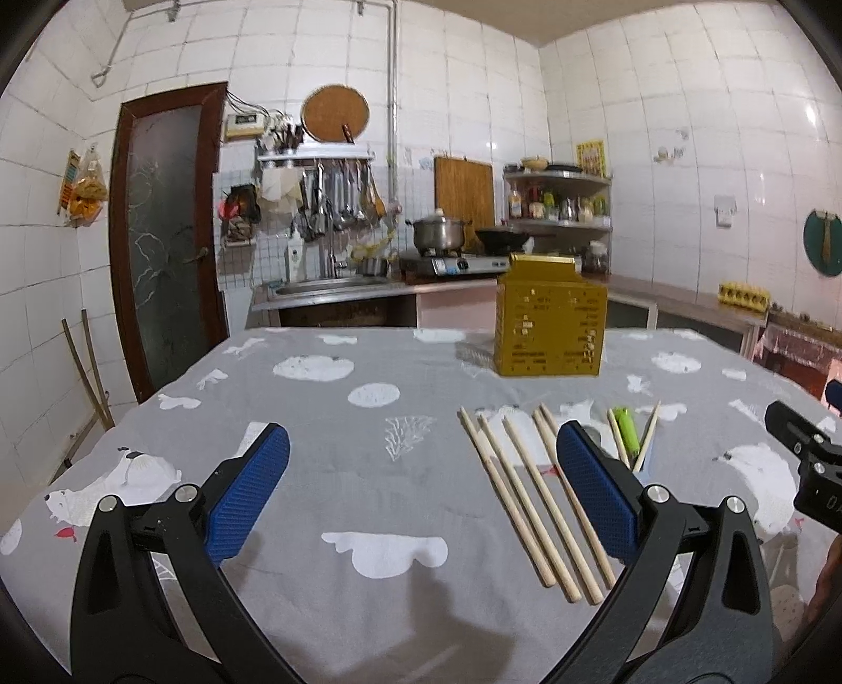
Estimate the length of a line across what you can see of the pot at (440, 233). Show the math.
Real size ≈ 26.0 cm
Edge pixels: (414, 241), (466, 222)
Size in pixels = √((466 - 414)² + (241 - 222)²) = 55 px
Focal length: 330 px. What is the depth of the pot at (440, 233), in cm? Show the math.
Depth = focal length · real size / size in pixels = 330 · 26.0 / 55 = 156.0 cm
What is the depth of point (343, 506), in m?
0.207
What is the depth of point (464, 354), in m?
0.506
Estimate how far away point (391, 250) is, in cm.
172.2
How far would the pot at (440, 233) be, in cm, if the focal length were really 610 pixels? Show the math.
Depth = focal length · real size / size in pixels = 610 · 26.0 / 55 = 288.4 cm
